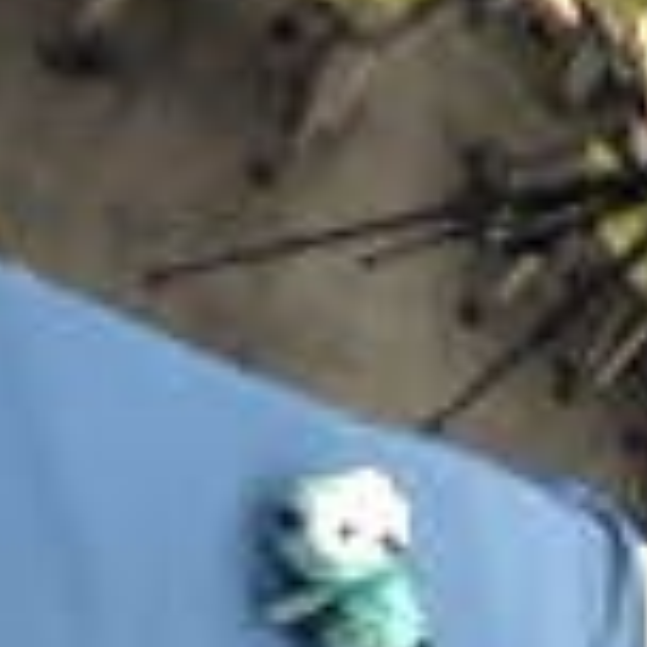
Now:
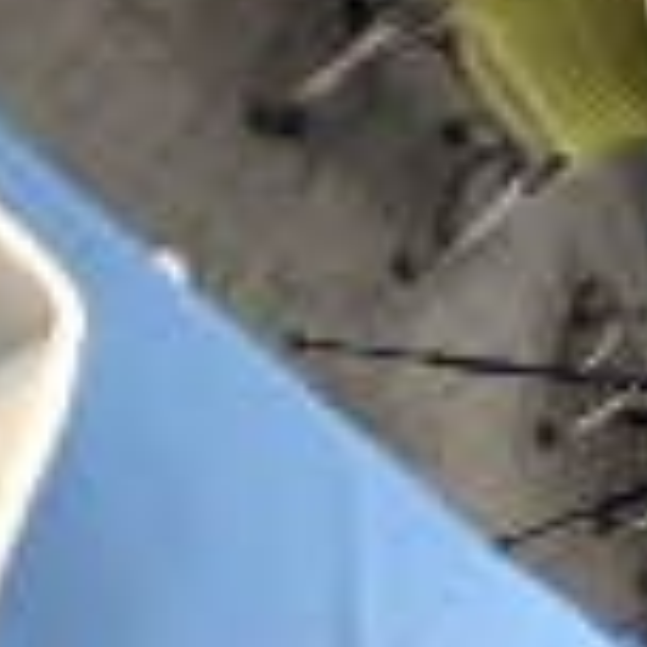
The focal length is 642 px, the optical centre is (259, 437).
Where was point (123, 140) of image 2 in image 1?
out of view
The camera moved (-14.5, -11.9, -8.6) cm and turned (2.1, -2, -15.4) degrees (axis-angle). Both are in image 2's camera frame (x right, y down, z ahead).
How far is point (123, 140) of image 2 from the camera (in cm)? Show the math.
In image 1: out of view, so can't triangulate
Depth ≈ 114.4 cm
